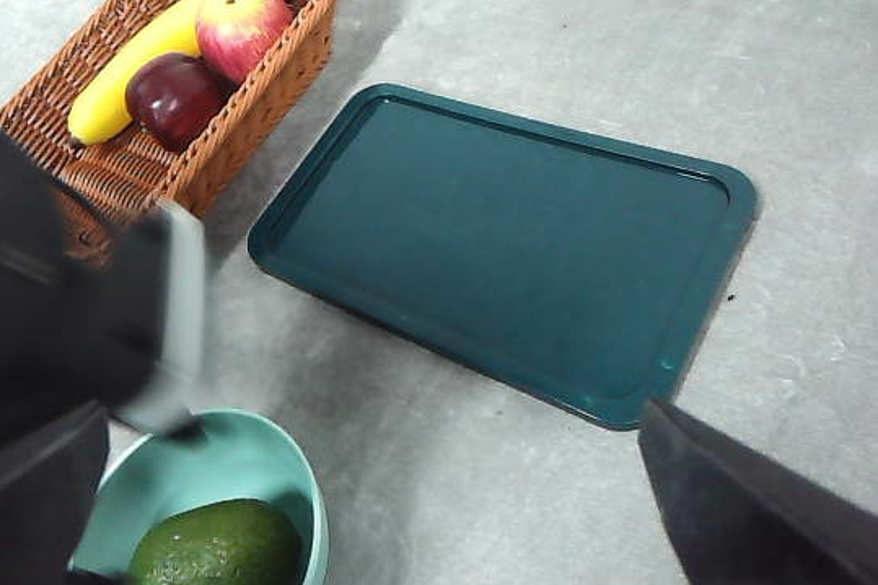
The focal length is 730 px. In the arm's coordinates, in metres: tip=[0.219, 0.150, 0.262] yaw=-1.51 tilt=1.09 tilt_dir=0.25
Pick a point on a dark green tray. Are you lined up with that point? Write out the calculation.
Dark green tray: pixel (509, 251)
Spot straight below the gripper: below the picture
Error right in the picture ~ 0.004 m
Error up in the picture ~ 0.207 m
Picture right, in the arm's axes = (cos(yaw), sin(yaw)) = (cos(-1.51), sin(-1.51)) = (0.061, -0.998)
Picture up, in the arm's axes = (-sin(yaw), cos(yaw)) = (0.998, 0.061)
Move = error right * picture right + error up * picture up = 0.004 * (0.061, -0.998) + 0.207 * (0.998, 0.061) = (0.207, 0.009) m
Target = tip + move = (0.219, 0.150) + (0.207, 0.009) = (0.426, 0.159) m
Length of the move = sqrt(0.207**2 + 0.009**2) = 0.207 m
Lined up (within 0.02 m)? 0.207 >= 0.02, so no
